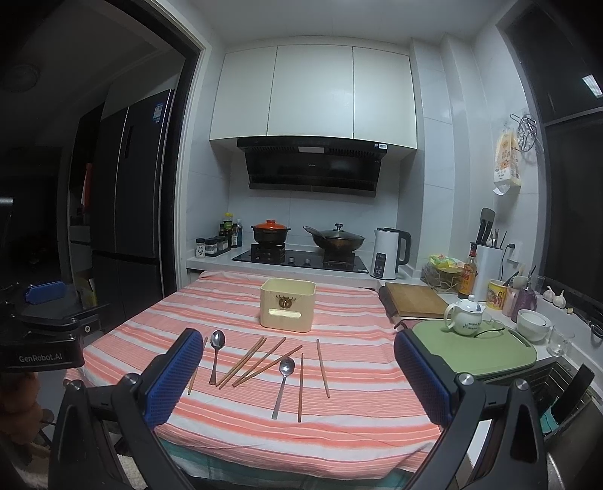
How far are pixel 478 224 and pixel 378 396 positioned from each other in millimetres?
961

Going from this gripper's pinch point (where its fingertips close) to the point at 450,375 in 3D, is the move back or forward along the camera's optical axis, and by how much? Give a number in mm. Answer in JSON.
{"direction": "back", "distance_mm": 61}

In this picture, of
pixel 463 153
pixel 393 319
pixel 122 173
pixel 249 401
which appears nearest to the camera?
pixel 249 401

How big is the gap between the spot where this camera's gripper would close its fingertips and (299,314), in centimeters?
55.6

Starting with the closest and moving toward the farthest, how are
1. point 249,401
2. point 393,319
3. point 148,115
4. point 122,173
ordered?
point 249,401 < point 393,319 < point 148,115 < point 122,173

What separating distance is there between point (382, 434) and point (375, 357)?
10.13 inches

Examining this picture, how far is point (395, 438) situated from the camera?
11.49 inches

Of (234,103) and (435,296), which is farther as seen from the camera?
(234,103)

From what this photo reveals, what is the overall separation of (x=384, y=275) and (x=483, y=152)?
84.8cm

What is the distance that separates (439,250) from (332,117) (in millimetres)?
953

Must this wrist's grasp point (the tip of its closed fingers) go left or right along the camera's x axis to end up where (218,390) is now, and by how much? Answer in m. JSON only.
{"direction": "left", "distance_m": 0.164}

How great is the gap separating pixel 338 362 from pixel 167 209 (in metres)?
1.105

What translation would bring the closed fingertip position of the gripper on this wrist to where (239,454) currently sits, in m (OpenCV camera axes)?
(-0.094, 0.273, 0.137)

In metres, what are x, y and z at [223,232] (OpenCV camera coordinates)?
(-0.524, -0.196, 1.573)

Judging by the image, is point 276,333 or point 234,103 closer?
point 276,333

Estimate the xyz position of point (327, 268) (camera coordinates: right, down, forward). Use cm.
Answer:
(15.8, 4.2, 121.4)

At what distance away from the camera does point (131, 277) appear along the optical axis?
1.235 meters

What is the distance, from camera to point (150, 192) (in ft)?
3.617

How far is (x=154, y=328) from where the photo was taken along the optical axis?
59.2 centimetres

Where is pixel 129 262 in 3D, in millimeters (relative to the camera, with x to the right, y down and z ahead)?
(-1094, 15, 1217)

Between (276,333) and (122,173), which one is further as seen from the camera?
(122,173)

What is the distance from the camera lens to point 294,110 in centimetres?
115.1

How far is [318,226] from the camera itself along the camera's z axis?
5.421 feet

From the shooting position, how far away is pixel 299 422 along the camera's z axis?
13.49 inches

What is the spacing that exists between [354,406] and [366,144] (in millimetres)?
1244

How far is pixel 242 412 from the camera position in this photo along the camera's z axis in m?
0.355

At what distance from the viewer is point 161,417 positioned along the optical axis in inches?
2.56
